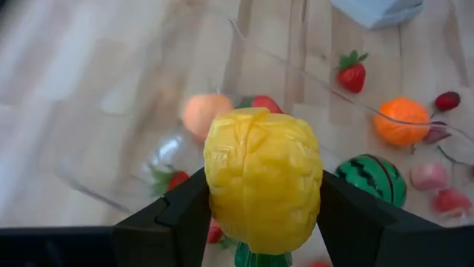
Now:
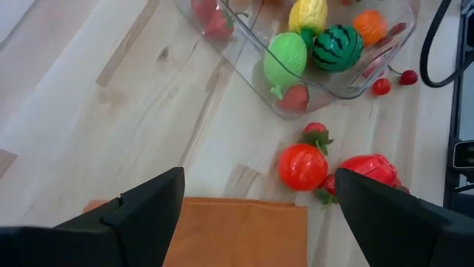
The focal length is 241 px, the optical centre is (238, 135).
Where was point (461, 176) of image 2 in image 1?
out of view
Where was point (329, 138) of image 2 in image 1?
out of view
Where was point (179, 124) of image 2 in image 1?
out of view
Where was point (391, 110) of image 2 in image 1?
out of view
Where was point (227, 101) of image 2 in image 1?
out of view
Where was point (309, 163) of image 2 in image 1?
out of view
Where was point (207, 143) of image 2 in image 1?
out of view
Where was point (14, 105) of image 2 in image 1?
out of view
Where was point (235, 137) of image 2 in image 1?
out of view
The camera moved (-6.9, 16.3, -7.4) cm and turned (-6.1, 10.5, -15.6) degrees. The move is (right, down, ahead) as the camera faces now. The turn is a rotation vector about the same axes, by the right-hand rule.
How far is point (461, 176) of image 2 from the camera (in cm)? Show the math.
In image 1: out of view, so can't triangulate
Depth ~ 36.7 cm
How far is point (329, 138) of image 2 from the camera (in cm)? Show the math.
In image 1: out of view, so can't triangulate
Depth ~ 32.7 cm
